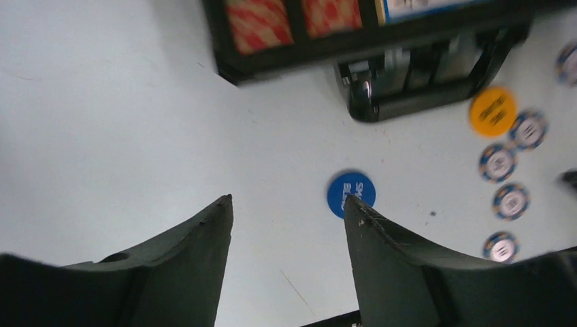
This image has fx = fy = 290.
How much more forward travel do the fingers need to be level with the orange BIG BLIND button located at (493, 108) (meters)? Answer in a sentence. Along the tool axis, the orange BIG BLIND button located at (493, 108) sits beyond the tool tip by 0.15 meters.
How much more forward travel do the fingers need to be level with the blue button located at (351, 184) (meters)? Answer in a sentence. Along the tool axis, the blue button located at (351, 184) sits beyond the tool tip by 0.09 meters.
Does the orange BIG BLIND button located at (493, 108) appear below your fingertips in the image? No.
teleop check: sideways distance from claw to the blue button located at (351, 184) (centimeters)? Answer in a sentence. The left/right gap between the gripper fingers and the blue button located at (351, 184) measures 6 centimeters to the right.
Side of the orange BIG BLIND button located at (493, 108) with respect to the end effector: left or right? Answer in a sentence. Relative to the gripper, the orange BIG BLIND button located at (493, 108) is on the right.
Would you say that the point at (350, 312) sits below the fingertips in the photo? Yes.
